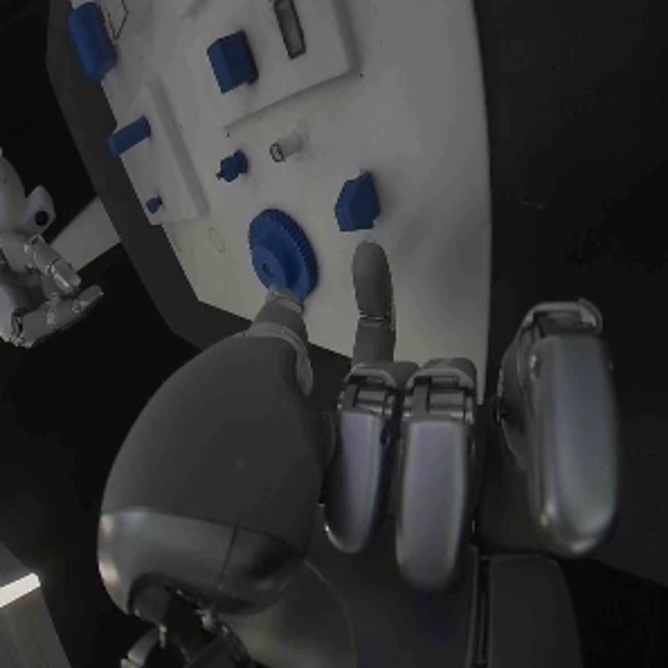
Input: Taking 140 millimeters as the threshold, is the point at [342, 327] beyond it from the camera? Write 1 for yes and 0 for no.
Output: 1
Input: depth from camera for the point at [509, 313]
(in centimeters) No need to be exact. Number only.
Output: 14
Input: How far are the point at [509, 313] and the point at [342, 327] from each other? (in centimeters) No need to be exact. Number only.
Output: 12
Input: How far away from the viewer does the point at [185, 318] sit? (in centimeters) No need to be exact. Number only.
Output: 50
